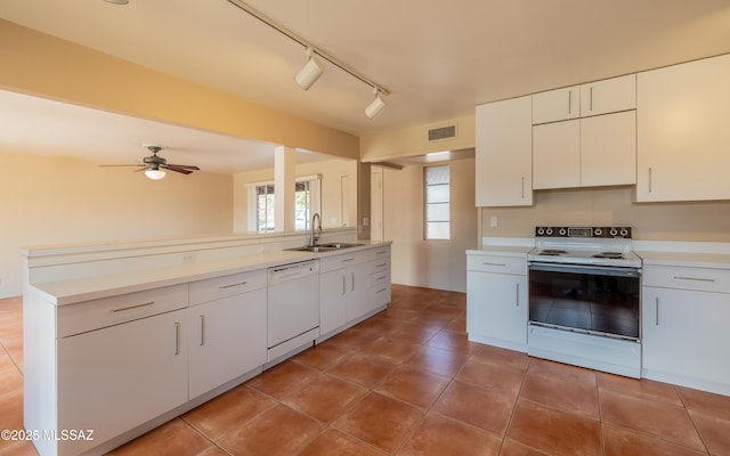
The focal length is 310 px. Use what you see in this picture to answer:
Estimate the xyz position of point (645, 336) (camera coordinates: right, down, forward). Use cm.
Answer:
(211, 82, 236)

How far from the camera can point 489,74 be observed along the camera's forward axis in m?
2.55

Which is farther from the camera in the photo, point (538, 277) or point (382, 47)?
point (538, 277)

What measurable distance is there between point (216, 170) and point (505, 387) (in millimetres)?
7160

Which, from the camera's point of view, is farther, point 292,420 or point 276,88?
point 276,88

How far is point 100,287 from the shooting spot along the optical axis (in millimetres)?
1608

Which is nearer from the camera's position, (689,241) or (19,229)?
(689,241)

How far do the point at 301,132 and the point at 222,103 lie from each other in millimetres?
946

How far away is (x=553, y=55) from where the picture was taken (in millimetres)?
2258

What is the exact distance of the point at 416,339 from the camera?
3.16 m

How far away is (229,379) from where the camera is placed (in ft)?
7.21

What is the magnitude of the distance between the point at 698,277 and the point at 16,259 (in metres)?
8.39

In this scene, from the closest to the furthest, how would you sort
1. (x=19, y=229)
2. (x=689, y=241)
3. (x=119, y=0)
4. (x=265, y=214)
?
(x=119, y=0) → (x=689, y=241) → (x=19, y=229) → (x=265, y=214)

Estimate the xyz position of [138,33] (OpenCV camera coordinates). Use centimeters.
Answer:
(-140, -120, 193)

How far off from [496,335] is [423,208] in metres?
2.78

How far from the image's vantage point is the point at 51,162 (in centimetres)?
527

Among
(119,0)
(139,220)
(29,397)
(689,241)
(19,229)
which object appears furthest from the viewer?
(139,220)

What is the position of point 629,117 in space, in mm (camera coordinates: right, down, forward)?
(2189, -913, 2594)

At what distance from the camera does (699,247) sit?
257 centimetres

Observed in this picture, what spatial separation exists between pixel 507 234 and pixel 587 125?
48.5 inches

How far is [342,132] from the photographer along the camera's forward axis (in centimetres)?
417

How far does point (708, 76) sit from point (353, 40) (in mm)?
2642

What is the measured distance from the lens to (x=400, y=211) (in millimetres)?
5621
